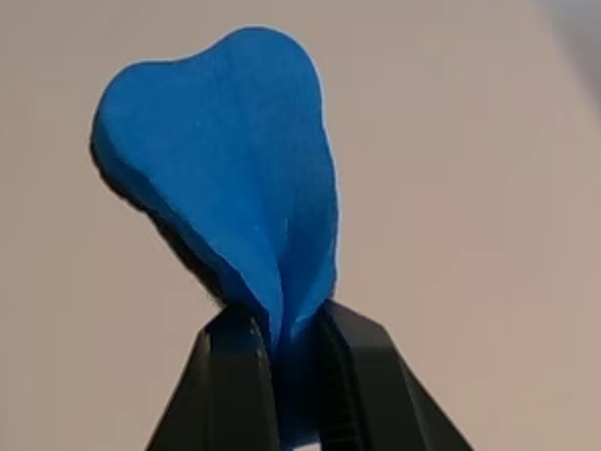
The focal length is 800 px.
nearer of the surface at (363,441) and the surface at (314,158)	The surface at (363,441)
the blue eraser at (243,152) to the surface at (249,172) dist	0.4 cm
the blue eraser at (243,152) z distance from camera	14.0 cm
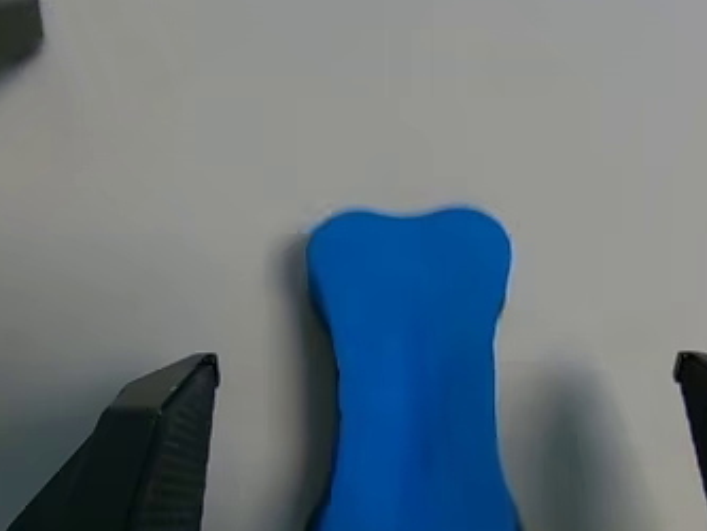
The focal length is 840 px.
the eraser at (415,406) to the surface at (436,86) dist	7.4 cm
the eraser at (415,406) z distance from camera	15.5 cm
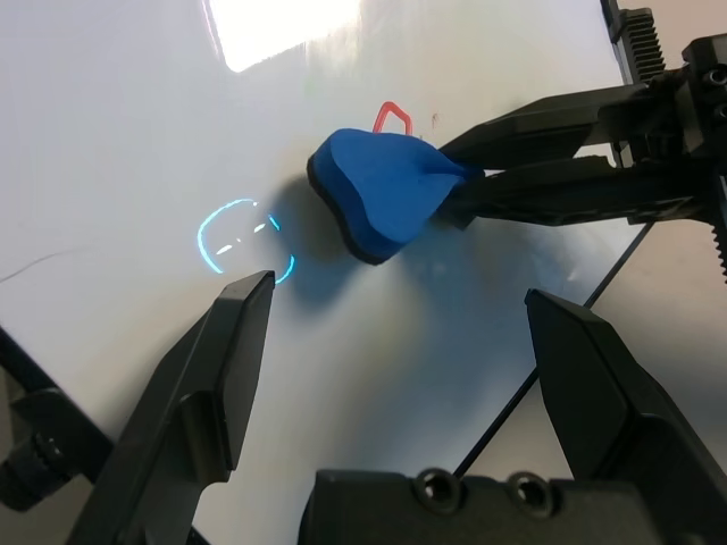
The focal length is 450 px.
the surface at (361,435) to the surface at (280,300) dist	6.3 cm
the surface at (465,182) z distance from camera	17.5 cm
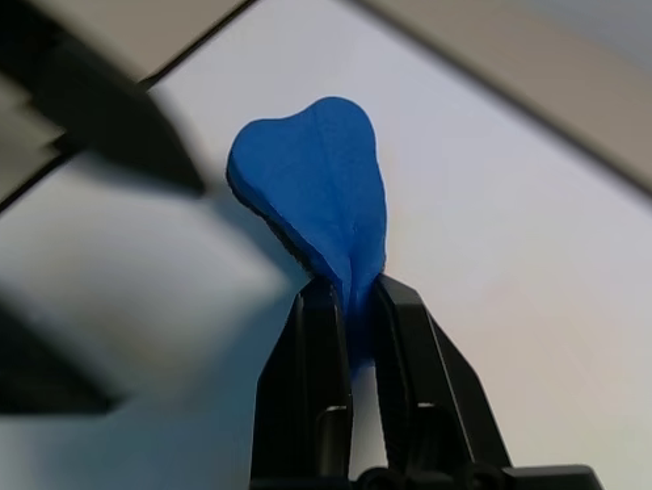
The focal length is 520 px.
the surface at (154,392) to the whiteboard at (567,276) dist	15.5 cm
the whiteboard at (567,276) z distance from camera	18.9 cm
